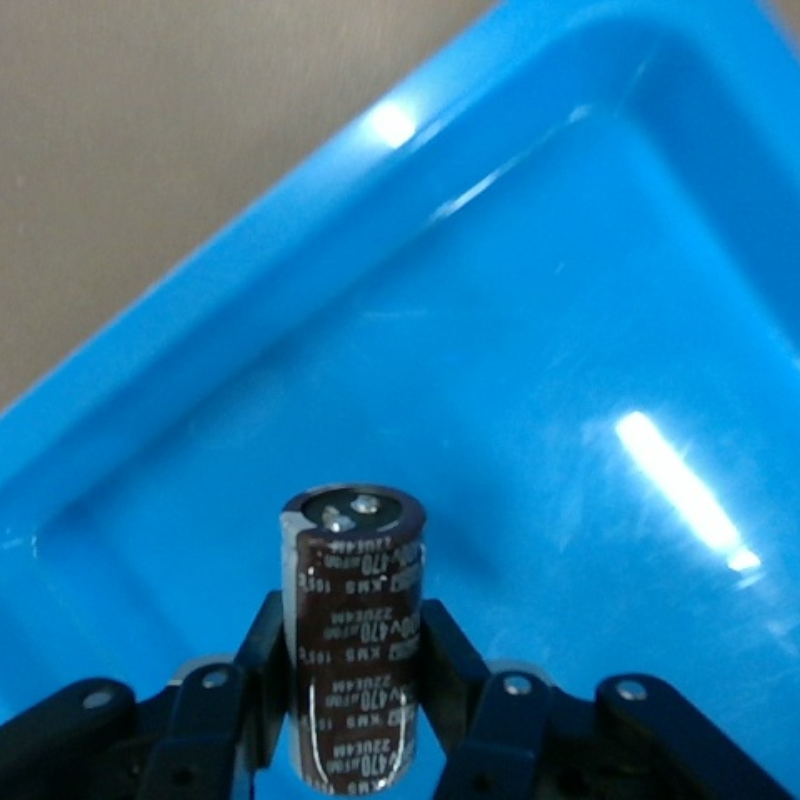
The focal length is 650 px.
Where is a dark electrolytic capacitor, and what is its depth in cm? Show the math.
Position in the image: (350, 537)
Edges: (287, 640), (419, 640)
Size in the image = 419 − 287 = 132 px
True size ≈ 2.7 cm
Distance = focal length × true size ÷ size in the image = 650 × 2.7 ÷ 132 = 13.3 cm
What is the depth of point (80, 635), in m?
0.196
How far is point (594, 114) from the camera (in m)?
0.165
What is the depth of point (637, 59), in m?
0.147
